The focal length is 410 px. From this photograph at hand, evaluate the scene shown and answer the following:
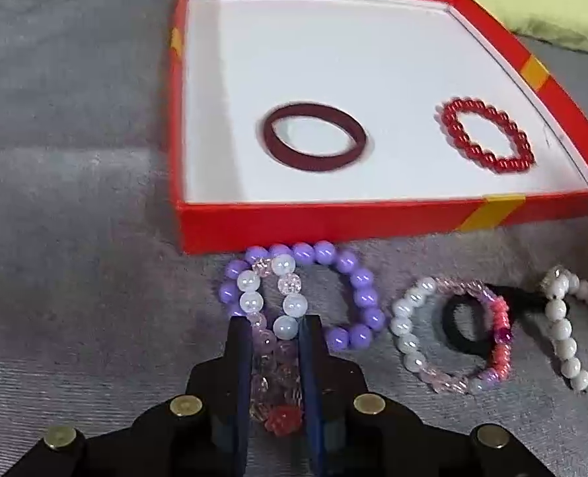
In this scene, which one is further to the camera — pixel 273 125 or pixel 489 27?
pixel 489 27

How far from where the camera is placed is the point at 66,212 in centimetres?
16.3

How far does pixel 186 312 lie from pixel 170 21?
0.241 m

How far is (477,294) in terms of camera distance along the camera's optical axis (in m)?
0.157

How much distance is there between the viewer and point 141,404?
12.3 centimetres

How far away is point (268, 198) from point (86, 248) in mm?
82

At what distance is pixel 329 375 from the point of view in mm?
92

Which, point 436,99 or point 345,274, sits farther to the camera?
point 436,99

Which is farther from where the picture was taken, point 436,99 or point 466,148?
point 436,99

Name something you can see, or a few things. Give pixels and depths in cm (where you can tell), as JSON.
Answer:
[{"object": "black ring", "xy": [455, 338]}, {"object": "dark red bangle", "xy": [312, 138]}, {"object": "white pearl bracelet", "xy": [587, 333]}, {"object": "purple bead bracelet", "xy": [356, 291]}, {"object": "red bead bracelet", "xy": [485, 135]}, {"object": "red box", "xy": [337, 220], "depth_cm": 15.7}]

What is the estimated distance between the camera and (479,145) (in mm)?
208

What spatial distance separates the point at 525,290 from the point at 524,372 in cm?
4.2

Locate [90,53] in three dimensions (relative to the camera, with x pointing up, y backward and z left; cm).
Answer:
(13.0, -23.7, 14.2)

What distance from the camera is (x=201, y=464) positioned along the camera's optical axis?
0.219ft

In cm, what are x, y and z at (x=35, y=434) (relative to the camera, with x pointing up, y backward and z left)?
(-7.0, -10.8, 8.8)

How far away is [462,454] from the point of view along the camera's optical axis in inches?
2.70

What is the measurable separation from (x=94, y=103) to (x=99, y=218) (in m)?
0.088

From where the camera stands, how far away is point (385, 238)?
177 mm
